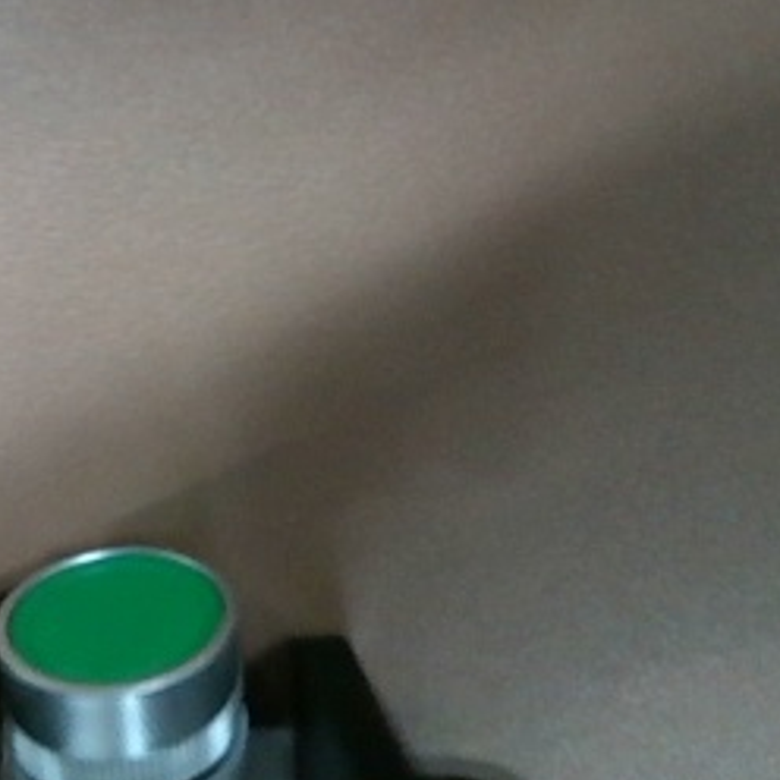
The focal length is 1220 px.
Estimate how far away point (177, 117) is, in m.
0.131
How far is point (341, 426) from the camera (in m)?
0.142
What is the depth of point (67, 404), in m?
0.143
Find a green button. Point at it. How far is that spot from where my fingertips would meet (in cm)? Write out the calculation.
Where the fingertips would meet: pixel (147, 694), depth ≈ 16.4 cm
Green button: pixel (121, 614), depth ≈ 13.9 cm
Forward = object depth - fingertip depth = 13.9 - 16.4 = -2.5 cm
Right of the fingertips ≈ -0.1 cm
Down from the fingertips ≈ -1.9 cm
Straight-line distance = √(forward² + right² + down²) = √((-2.5)² + (-0.1)² + (-1.9)²) = 3.1 cm
